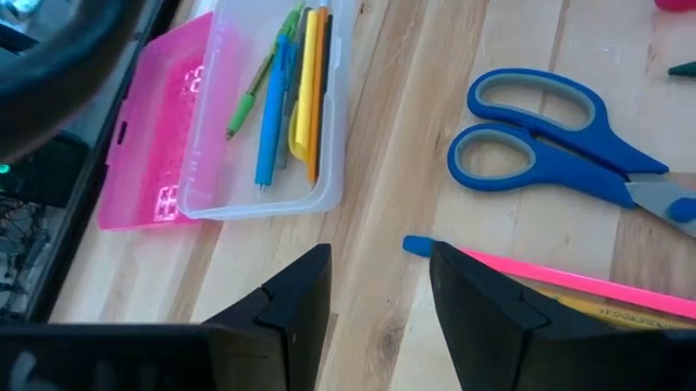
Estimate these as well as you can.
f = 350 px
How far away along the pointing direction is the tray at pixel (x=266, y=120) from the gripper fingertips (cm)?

18

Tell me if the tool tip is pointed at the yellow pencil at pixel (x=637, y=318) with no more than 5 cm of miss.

No.

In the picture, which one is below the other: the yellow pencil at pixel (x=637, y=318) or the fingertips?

The yellow pencil at pixel (x=637, y=318).

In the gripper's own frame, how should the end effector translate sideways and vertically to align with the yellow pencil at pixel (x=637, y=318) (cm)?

11 to the right, 4 down

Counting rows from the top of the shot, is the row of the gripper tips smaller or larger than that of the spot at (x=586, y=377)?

Smaller.

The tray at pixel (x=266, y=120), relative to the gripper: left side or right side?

left

